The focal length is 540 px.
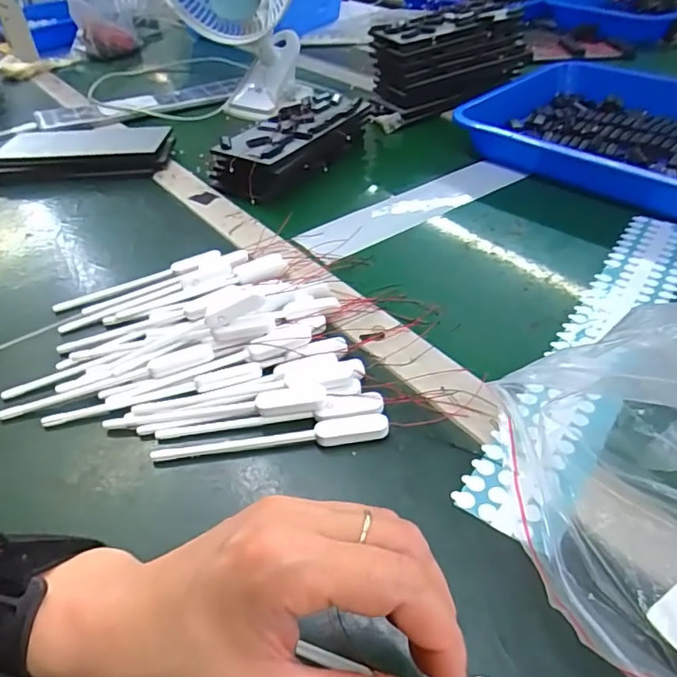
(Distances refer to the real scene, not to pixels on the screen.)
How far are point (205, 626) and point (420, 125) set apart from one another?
2.293ft

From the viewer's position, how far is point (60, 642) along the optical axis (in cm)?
18.7

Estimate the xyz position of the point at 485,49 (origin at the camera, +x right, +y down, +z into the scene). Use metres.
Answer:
(0.194, -0.382, 0.717)

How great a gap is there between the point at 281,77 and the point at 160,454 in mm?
627

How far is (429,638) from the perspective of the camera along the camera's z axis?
17.3 centimetres

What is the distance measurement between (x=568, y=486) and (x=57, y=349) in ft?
1.198

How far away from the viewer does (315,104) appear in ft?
2.134

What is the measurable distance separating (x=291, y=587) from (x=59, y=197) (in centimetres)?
58.6

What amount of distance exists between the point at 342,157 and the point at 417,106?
0.497 ft

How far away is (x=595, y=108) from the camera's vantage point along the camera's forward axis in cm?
67.8

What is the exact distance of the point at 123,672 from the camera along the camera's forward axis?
17.5cm

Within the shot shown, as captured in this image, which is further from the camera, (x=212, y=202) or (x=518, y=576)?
(x=212, y=202)

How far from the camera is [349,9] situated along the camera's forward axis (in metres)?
1.128

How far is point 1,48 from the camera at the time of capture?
106.4 cm

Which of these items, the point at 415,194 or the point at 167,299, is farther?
the point at 415,194

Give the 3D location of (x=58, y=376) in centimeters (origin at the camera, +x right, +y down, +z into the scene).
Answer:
(-19.8, 2.7, 38.4)

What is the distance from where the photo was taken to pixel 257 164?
21.35 inches

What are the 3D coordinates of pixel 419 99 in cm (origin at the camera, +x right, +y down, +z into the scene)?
(10.8, -31.9, 72.3)

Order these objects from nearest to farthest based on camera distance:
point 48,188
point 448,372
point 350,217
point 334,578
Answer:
point 334,578
point 448,372
point 350,217
point 48,188

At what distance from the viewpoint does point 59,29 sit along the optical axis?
1117 millimetres

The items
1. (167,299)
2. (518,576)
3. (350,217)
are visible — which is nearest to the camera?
(518,576)

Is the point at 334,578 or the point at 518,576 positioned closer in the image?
the point at 334,578

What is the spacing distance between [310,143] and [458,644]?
0.513 m
